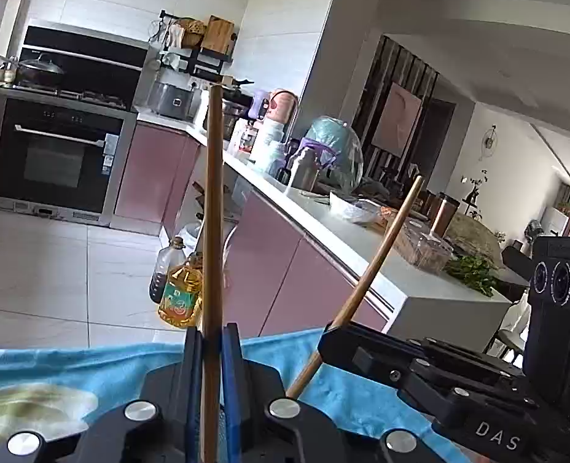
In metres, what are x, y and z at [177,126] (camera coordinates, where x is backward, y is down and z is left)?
(-2.258, -0.672, 0.659)

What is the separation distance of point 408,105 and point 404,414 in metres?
3.862

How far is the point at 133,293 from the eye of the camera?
181.9cm

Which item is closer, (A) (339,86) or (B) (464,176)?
(A) (339,86)

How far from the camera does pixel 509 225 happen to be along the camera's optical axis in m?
4.193

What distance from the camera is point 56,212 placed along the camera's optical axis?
6.991 ft

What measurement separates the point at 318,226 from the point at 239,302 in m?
0.525

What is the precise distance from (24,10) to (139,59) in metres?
0.987

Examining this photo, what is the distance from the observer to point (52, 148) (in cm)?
196.1

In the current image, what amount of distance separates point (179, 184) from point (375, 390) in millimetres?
2050

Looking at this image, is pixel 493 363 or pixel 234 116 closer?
pixel 493 363

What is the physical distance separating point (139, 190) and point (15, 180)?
0.841 meters

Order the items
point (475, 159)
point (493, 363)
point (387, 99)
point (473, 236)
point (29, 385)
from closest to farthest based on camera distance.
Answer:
point (493, 363) → point (29, 385) → point (473, 236) → point (387, 99) → point (475, 159)

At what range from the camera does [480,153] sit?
4.511 m

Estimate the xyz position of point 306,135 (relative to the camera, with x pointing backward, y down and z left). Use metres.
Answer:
(-1.816, -0.467, -0.113)

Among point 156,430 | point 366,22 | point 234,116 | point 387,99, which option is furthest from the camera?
point 387,99

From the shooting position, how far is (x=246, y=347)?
0.555 meters

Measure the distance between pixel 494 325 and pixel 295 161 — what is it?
3.102 feet

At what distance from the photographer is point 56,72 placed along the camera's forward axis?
1.906 meters

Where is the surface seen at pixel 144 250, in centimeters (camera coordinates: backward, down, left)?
(-228.1, 11.8, 88.5)

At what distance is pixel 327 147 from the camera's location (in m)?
1.575

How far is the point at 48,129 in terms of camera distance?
1.899 m

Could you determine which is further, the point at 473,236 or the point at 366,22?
the point at 473,236
